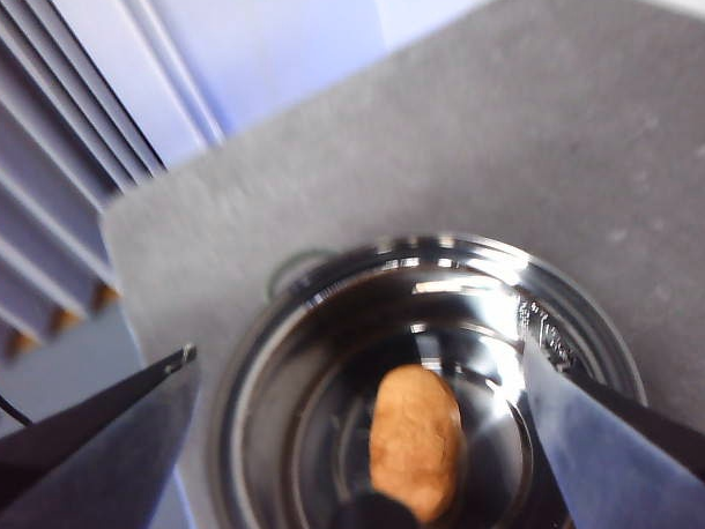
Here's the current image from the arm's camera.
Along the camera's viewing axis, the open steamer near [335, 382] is 0.388 metres out.
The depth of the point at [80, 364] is 1.624 metres.
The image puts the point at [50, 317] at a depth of 1.727 metres.
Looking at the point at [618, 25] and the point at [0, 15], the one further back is the point at [0, 15].
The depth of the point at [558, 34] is 0.682 metres.
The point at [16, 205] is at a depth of 1.431 metres.
